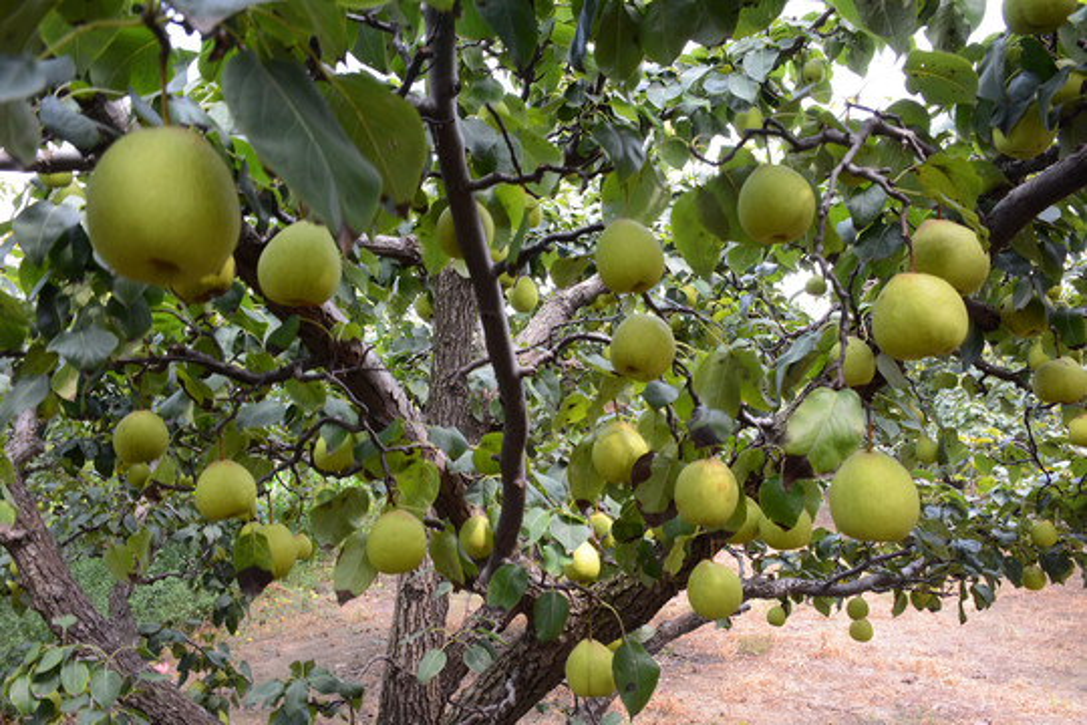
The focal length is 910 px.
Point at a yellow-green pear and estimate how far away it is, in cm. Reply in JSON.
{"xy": [162, 206], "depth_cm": 45.2}
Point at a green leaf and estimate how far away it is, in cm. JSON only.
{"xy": [308, 135], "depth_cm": 43.2}
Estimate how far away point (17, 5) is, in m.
0.385
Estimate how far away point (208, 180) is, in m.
0.468
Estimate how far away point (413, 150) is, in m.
0.527
